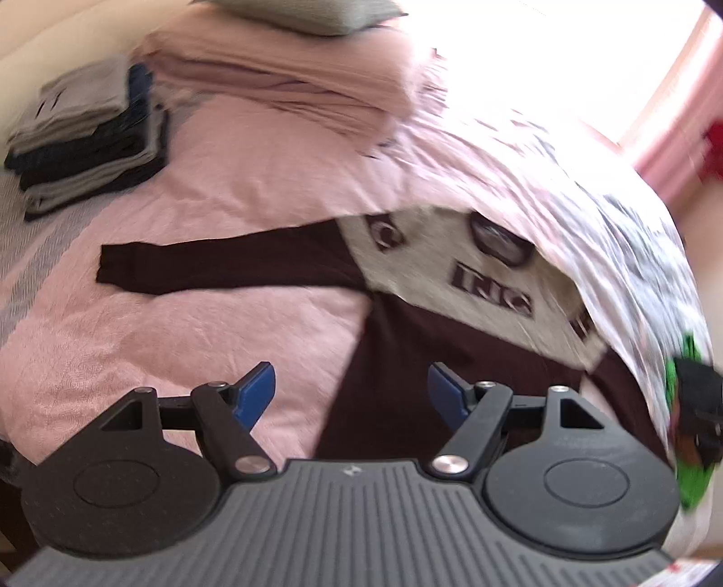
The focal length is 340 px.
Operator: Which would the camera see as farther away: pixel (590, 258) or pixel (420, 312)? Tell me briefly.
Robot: Between pixel (590, 258) and pixel (420, 312), the greater distance from the camera belongs to pixel (590, 258).
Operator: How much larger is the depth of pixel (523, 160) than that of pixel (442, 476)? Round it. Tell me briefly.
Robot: The distance from the camera to pixel (523, 160) exceeds that to pixel (442, 476) by 71 cm.
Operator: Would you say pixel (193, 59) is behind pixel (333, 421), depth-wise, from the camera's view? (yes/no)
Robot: yes
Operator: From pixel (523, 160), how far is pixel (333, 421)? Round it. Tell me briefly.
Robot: The distance from pixel (523, 160) to pixel (333, 421) is 80 cm.
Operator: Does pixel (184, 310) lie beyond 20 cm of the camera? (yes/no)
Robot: yes
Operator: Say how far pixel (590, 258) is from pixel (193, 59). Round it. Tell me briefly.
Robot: The straight-line distance between pixel (590, 258) and pixel (193, 59) is 103 cm.
